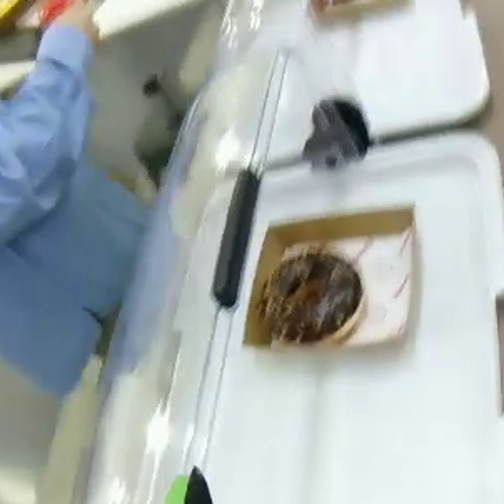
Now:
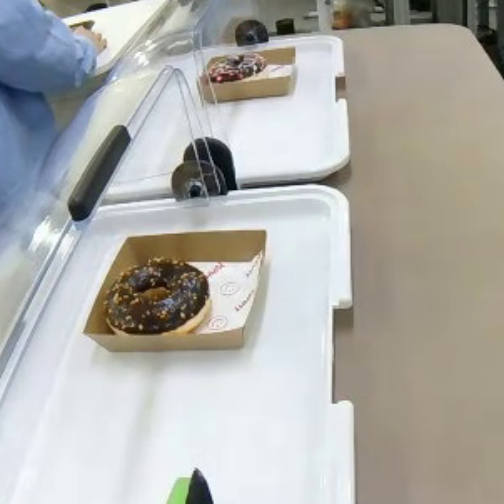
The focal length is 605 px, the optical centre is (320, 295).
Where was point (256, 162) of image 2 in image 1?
[390, 109]
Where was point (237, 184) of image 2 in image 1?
[374, 139]
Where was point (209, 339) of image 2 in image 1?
[370, 342]
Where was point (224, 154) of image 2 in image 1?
[355, 114]
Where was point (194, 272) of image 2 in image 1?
[344, 266]
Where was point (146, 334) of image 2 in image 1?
[305, 341]
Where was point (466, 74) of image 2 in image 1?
out of view
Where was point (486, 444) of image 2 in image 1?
out of view
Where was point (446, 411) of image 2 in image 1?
out of view
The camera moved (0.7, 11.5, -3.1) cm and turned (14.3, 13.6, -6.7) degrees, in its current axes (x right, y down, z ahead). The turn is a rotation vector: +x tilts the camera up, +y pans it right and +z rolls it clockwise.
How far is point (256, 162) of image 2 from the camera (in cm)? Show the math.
Same point in image 1: (390, 109)
Lens distortion: too large to triangulate
Estimated depth: about 70.1 cm
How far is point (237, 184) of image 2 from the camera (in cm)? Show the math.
Same point in image 1: (374, 139)
Lens distortion: small
With the camera's turn undone = (374, 139) rotated by (-14.3, -13.6, 6.7) degrees = (238, 292)
Shift in y = 292 - 184 = 108 px
Pixels from centre = 292 - 295 = -3 px
Depth = (focal length * move down - pixels from centre * move ahead) / shift = (605 * 11.5 - (-3) * (-3.1)) / 108 = (6957.5 - 9.3) / 108 = 6948.2 / 108 = 64.3 cm
